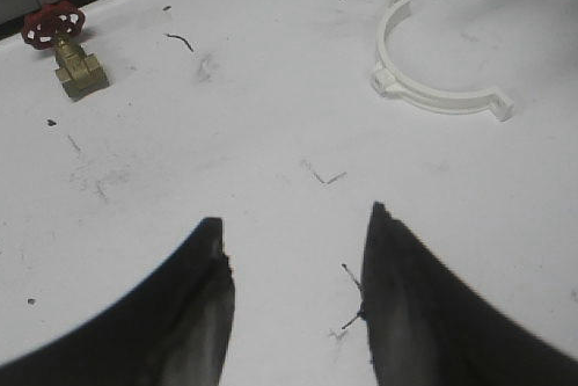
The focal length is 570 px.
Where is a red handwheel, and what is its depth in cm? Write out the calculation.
Pixel: (55, 19)
Opposite edges: (22, 37), (80, 11)
Apparent size = sqrt((80 - 22)^2 + (37 - 11)^2) = 64 px
True size ≈ 5.0 cm
Depth = focal length * true size / apparent size = 570 * 5.0 / 64 = 44.5 cm
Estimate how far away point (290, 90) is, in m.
0.462
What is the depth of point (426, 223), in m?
0.392
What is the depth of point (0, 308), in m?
0.367
